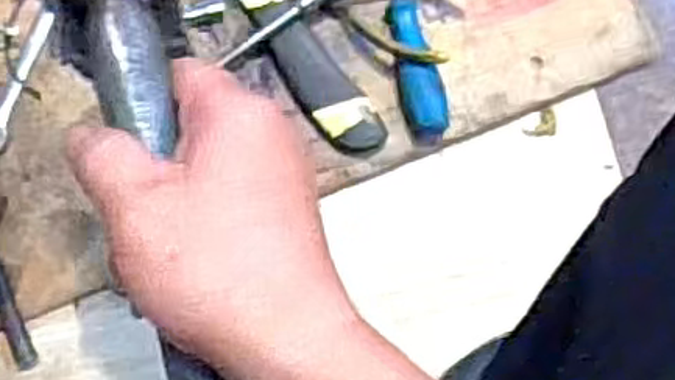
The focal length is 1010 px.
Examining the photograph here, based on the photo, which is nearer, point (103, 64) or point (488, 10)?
point (103, 64)

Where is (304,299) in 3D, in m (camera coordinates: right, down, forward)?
(-0.010, 0.033, 0.306)

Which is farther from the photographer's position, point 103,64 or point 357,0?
point 357,0

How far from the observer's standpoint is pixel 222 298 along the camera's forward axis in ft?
0.99

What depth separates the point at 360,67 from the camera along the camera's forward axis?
2.291ft

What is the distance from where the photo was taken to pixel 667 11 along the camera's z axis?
28.71 inches

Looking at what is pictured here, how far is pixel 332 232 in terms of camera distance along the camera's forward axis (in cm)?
72.2

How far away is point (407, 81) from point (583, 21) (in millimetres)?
134

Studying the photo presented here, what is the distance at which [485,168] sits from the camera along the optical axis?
721 millimetres

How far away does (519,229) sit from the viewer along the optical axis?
2.258 feet

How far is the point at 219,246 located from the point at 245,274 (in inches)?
0.46

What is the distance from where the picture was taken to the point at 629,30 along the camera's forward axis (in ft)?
2.33

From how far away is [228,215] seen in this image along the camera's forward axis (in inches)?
12.18

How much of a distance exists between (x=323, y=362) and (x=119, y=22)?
141 millimetres

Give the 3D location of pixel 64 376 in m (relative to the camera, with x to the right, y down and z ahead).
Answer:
(-0.183, 0.124, 0.672)

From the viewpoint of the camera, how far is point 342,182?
69.8cm

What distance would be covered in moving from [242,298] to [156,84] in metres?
0.09

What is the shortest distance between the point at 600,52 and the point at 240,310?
0.47m

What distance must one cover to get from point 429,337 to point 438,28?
0.22 m

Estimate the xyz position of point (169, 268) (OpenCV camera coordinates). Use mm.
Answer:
(-51, 24, 304)
